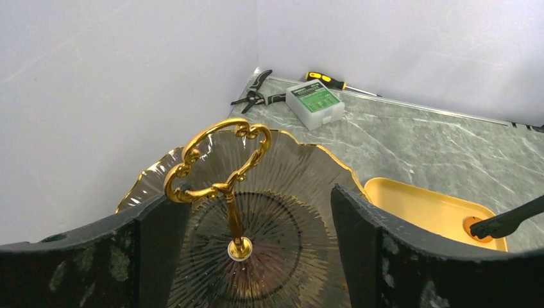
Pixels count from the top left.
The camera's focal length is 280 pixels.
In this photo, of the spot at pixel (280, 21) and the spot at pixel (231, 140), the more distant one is the spot at pixel (280, 21).
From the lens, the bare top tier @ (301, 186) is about 8.2 inches away.
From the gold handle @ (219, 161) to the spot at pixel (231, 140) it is 0.8 inches.
